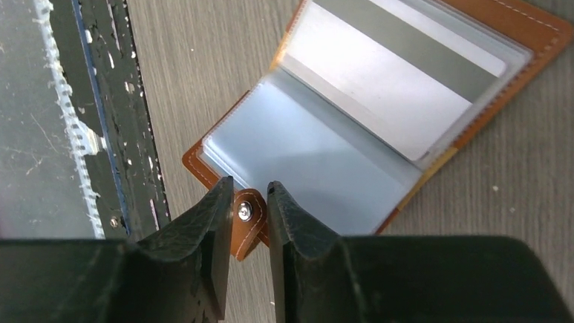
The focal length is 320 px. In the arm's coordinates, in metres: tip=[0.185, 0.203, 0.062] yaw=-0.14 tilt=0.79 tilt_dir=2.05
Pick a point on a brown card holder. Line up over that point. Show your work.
Brown card holder: pixel (533, 27)
Spot straight below the gripper: (248, 187)
Offset right in the picture ≈ 0.099 m
Offset up in the picture ≈ 0.069 m
Picture right, in the arm's axes = (cos(yaw), sin(yaw)) = (cos(-0.14), sin(-0.14)) = (0.990, -0.140)
Picture up, in the arm's axes = (-sin(yaw), cos(yaw)) = (0.140, 0.990)
Move = offset right × picture right + offset up × picture up = 0.099 × (0.990, -0.140) + 0.069 × (0.140, 0.990) = (0.108, 0.054) m
New position = tip + move = (0.185, 0.203) + (0.108, 0.054) = (0.293, 0.257) m
Distance to move = √(0.108² + 0.054²) = 0.121 m
Lined up before the move (within 0.02 m)? 0.121 ≥ 0.02, so no
